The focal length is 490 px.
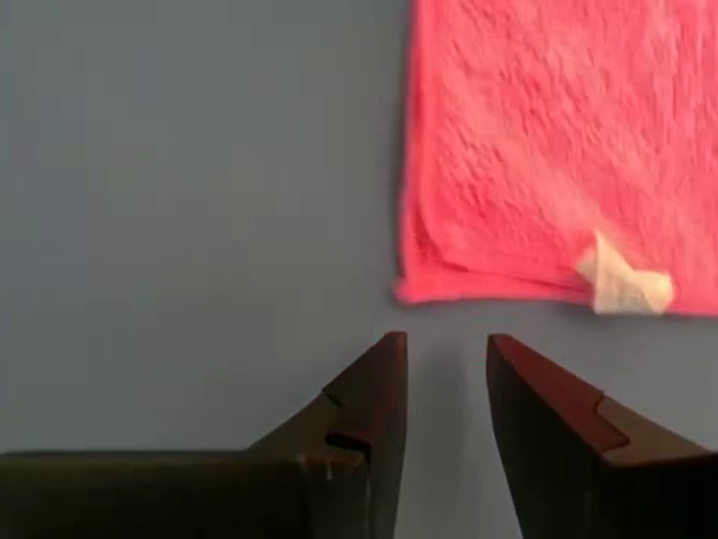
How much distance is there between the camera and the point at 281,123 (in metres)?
0.140

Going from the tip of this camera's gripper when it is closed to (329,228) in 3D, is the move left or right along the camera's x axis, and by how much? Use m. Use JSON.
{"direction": "left", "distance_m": 0.028}

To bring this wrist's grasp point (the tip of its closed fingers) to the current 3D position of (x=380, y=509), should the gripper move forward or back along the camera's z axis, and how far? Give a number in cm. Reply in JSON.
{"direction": "back", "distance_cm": 3.9}

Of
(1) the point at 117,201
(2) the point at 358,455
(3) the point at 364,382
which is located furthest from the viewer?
(1) the point at 117,201

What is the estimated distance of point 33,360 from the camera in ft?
0.380

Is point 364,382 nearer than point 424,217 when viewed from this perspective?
Yes

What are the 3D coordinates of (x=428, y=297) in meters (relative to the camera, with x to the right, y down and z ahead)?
(0.019, 0.007, 0.129)

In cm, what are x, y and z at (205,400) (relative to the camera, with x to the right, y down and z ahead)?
(-3.6, 3.1, 11.8)

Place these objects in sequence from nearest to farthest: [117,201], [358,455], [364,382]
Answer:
[358,455] → [364,382] → [117,201]

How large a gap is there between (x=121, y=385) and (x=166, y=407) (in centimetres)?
1.1

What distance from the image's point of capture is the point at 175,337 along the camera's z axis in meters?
0.121

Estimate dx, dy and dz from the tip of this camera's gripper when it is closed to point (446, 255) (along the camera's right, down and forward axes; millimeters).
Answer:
(4, -23, 23)

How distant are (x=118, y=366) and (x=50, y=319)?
1.9 cm

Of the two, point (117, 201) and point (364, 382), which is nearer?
point (364, 382)

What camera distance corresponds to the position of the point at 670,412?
134 mm

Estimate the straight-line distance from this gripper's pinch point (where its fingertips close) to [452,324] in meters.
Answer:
0.025

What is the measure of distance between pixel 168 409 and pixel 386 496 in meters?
0.065

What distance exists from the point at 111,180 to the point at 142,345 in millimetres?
43

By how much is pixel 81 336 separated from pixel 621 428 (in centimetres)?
11.5

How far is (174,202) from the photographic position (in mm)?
130

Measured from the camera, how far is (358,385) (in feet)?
0.250

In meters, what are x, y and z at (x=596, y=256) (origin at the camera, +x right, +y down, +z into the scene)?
(0.067, -0.004, 0.132)

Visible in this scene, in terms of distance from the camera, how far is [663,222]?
0.140 meters

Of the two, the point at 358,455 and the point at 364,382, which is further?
the point at 364,382

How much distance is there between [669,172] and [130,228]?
6.10 inches

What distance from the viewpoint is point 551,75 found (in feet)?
0.462

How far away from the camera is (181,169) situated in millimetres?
132
